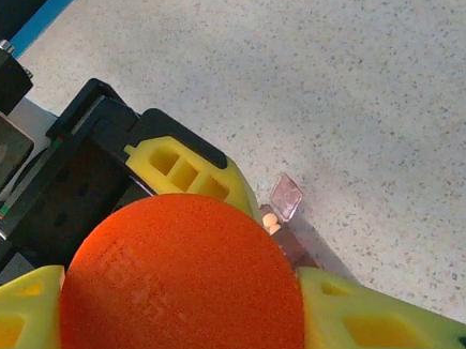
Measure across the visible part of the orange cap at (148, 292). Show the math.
Real size ≈ 4.7 cm
Endpoints: (61, 292), (299, 292)
Size in pixels = 299 - 61 = 238 px
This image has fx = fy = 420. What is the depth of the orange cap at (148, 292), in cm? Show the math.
Depth = focal length · real size / size in pixels = 420 · 4.7 / 238 = 8.3 cm
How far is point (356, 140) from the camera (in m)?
0.375
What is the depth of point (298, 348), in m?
0.078
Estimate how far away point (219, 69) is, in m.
0.480
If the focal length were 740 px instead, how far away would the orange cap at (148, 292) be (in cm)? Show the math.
Depth = focal length · real size / size in pixels = 740 · 4.7 / 238 = 14.6 cm
